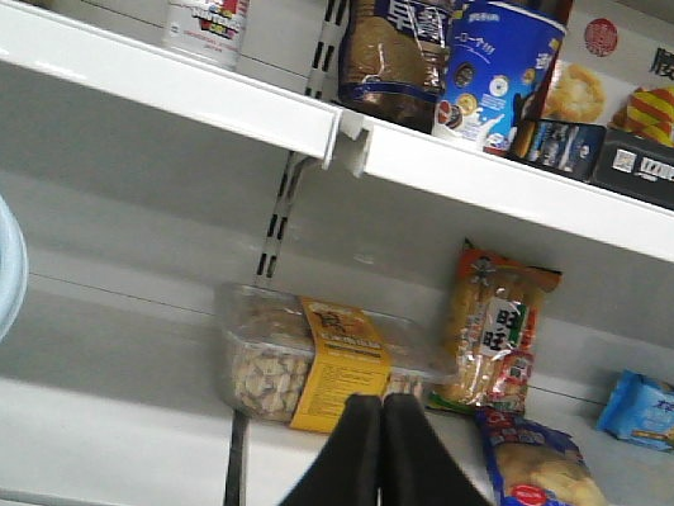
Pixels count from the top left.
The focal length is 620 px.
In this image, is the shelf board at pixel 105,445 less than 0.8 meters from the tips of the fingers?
Yes.
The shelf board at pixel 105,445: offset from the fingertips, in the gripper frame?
0.213 meters left, 0.220 meters down, 0.310 meters forward.
